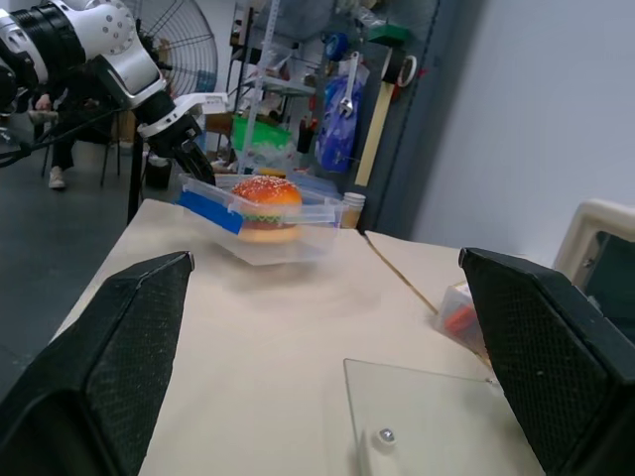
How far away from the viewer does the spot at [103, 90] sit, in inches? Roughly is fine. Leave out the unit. 16
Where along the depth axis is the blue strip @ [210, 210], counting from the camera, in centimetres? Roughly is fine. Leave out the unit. 42
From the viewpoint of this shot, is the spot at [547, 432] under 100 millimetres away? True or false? True.
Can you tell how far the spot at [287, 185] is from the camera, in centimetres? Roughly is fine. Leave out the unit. 47
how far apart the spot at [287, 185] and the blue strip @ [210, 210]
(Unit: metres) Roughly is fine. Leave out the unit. 0.10
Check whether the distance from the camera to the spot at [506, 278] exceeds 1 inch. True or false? True.
